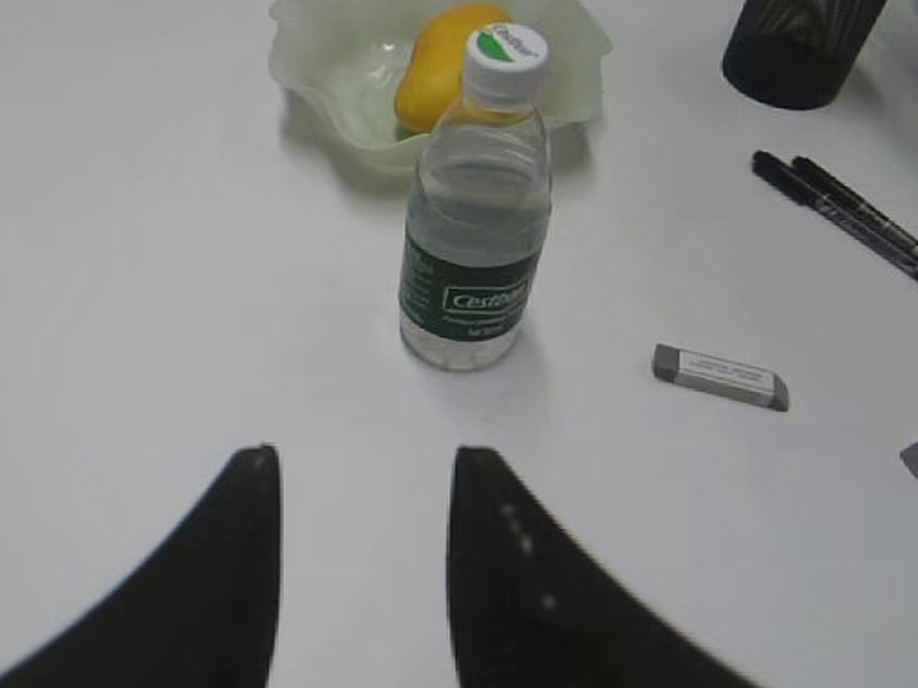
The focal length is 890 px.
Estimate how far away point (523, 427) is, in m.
0.416
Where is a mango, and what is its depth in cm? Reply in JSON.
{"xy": [429, 89], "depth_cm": 52.5}
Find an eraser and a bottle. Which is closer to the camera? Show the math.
Eraser: pixel (734, 380), depth ≈ 42.7 cm
Bottle: pixel (481, 190), depth ≈ 35.7 cm
Comparison: 35.7 < 42.7
Answer: bottle
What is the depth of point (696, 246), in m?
0.500
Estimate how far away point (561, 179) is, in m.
0.536
